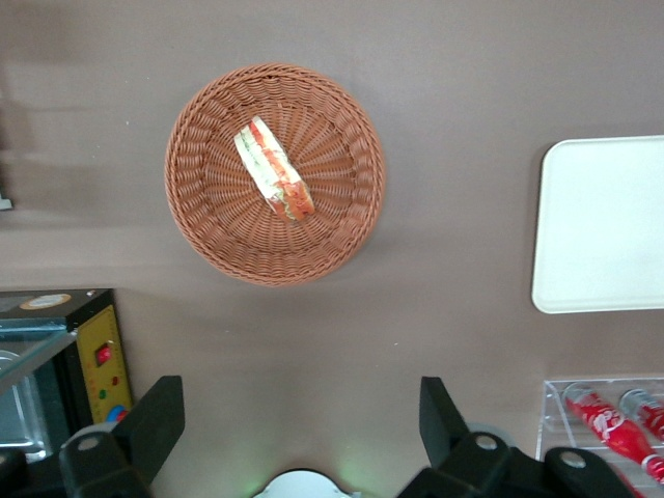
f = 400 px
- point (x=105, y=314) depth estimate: 60.8cm
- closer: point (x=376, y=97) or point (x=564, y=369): point (x=376, y=97)
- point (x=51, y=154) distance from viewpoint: 58.6cm
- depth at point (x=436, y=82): 56.2cm
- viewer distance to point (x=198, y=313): 64.5cm
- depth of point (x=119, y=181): 59.5cm
